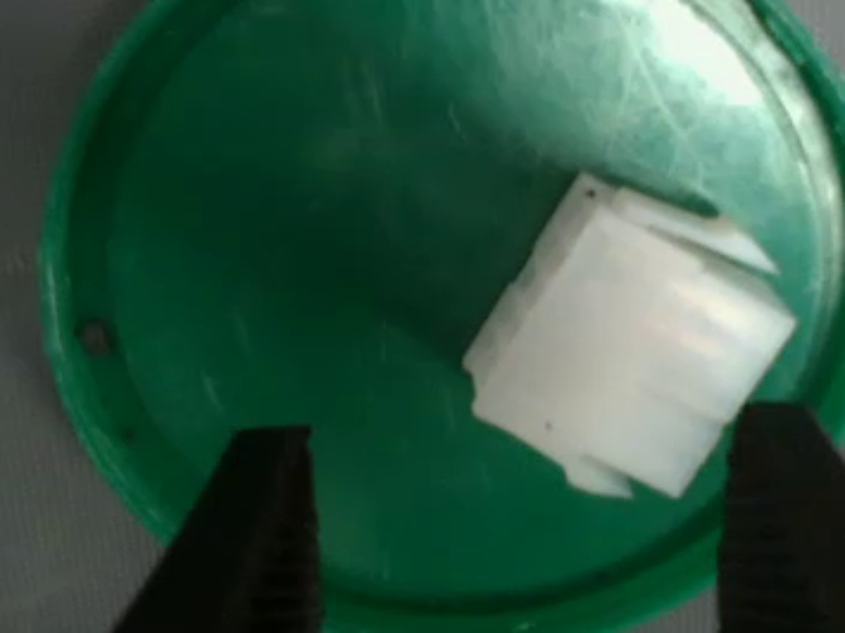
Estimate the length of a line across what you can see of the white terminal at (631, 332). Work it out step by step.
Physical size ≈ 3.2 cm
Opposite edges: (547, 455), (713, 214)
Apparent size = √((713 - 547)² + (455 - 214)²) = 293 px
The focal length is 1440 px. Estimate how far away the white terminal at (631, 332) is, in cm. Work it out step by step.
Distance = focal length × physical size / apparent size = 1440 × 3.2 / 293 = 15.7 cm
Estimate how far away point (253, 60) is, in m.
0.15
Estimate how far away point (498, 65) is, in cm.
15.0
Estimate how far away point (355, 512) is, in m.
0.17
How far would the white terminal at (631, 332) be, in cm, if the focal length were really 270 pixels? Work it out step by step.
Distance = focal length × physical size / apparent size = 270 × 3.2 / 293 = 2.9 cm
